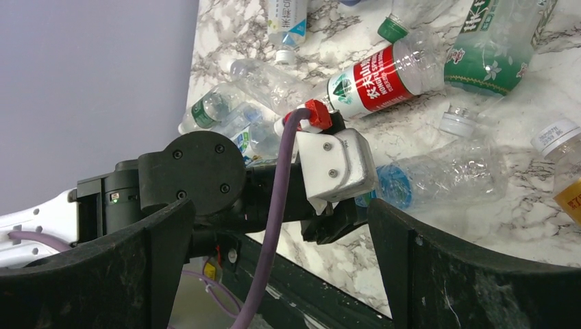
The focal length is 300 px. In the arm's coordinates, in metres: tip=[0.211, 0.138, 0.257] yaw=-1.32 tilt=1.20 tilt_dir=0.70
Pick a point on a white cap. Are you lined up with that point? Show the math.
White cap: pixel (563, 130)
Spot straight below the gripper: (455, 202)
Gap right in the picture: about 0.095 m
Gap up in the picture: about 0.053 m
Picture right, in the arm's axes = (cos(yaw), sin(yaw)) = (cos(-1.32), sin(-1.32)) = (0.248, -0.969)
Picture up, in the arm's axes = (-sin(yaw), cos(yaw)) = (0.969, 0.248)
Move = gap right * picture right + gap up * picture up = 0.095 * (0.248, -0.969) + 0.053 * (0.969, 0.248) = (0.075, -0.079) m
Target = tip + move = (0.211, 0.138) + (0.075, -0.079) = (0.286, 0.059) m
Length of the move = sqrt(0.075^2 + (-0.079)^2) = 0.109 m
Lined up (within 0.02 m)? 0.109 >= 0.02, so no
